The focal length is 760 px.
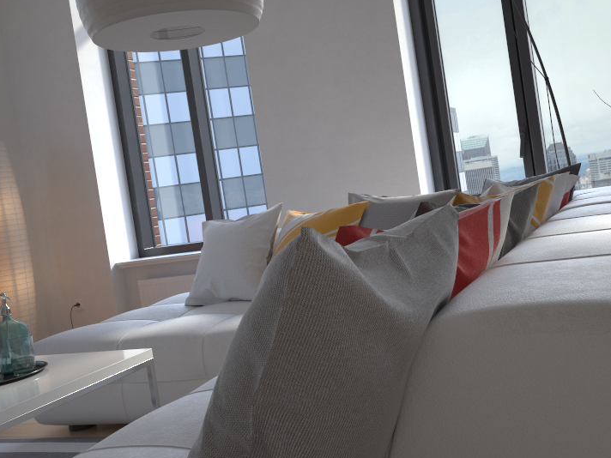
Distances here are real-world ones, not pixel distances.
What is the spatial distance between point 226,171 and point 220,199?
21 cm

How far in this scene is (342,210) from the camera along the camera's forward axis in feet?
11.4

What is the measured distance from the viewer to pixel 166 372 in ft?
9.97

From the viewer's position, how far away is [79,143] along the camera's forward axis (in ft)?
17.7

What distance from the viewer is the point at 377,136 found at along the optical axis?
4.51m

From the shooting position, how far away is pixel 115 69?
221 inches

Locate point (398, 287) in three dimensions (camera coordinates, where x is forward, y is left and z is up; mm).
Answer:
(887, -109, -68)

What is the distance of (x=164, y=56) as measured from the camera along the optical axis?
5.59m

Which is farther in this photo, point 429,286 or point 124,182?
point 124,182

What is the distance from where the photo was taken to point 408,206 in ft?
11.1

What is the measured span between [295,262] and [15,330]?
2.05 metres

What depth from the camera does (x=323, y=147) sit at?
466cm

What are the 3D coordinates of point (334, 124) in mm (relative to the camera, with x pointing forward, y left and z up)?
(4613, -175, 634)

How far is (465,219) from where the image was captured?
1.36 meters

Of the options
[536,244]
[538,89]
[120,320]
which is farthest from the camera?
[538,89]

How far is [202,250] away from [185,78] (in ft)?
6.63

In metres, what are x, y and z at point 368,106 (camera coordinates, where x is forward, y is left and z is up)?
(4.52, -0.38, 0.73)

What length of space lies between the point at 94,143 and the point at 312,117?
5.57 ft

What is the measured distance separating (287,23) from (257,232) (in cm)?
165

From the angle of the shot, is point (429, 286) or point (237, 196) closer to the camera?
point (429, 286)

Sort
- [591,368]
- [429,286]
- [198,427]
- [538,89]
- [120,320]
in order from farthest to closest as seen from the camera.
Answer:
[538,89] > [120,320] > [198,427] > [429,286] > [591,368]

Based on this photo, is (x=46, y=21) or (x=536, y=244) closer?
(x=536, y=244)

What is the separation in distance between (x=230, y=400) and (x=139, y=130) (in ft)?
16.9
